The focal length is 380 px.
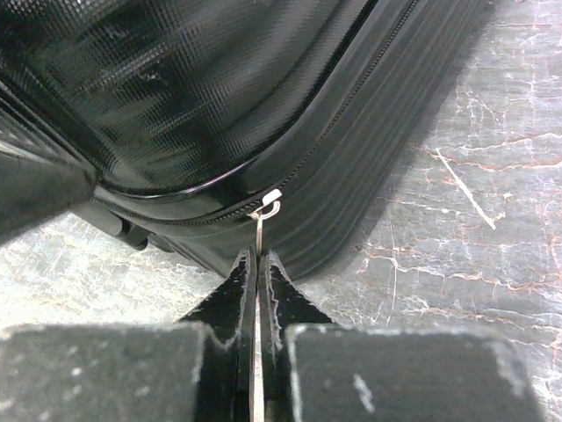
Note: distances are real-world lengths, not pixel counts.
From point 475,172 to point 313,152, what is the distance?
5.81 inches

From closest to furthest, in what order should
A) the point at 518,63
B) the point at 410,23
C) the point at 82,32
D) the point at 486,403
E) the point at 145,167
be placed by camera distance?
the point at 486,403
the point at 82,32
the point at 145,167
the point at 410,23
the point at 518,63

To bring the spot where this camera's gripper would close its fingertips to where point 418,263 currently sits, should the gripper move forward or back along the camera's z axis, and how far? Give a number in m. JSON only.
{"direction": "forward", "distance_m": 0.075}

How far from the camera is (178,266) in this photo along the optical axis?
28.7 cm

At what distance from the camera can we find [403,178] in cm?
25.9

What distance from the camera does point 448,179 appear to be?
24.7 cm

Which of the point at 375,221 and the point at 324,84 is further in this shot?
the point at 375,221

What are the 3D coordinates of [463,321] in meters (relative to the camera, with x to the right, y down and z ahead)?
(0.094, 0.057, 0.199)

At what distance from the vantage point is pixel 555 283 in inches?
7.65

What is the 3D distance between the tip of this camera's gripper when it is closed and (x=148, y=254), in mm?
185

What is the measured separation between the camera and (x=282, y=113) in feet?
0.397

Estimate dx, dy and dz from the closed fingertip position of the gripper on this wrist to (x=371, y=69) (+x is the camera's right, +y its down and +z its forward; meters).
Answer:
(0.044, -0.073, 0.002)

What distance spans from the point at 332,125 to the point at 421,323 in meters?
0.123

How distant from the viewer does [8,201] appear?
124 millimetres

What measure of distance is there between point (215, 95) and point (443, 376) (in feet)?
0.296

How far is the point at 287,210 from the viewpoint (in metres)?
0.157

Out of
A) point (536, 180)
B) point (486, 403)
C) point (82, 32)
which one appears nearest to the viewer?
point (486, 403)

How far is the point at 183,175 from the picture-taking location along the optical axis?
12.2cm

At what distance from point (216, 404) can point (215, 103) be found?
0.082 meters

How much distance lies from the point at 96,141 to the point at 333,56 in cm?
8.0

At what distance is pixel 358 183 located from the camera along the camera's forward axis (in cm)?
20.1

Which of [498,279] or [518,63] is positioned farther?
[518,63]

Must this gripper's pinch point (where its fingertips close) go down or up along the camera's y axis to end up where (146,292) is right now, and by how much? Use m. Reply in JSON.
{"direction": "down", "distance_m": 0.045}

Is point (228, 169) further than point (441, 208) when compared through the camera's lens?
No

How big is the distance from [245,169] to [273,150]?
1.1 cm

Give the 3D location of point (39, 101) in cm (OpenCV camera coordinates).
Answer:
(-6.4, -2.9, 9.6)

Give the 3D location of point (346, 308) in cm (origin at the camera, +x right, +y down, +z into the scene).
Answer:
(3.8, 5.7, 22.4)
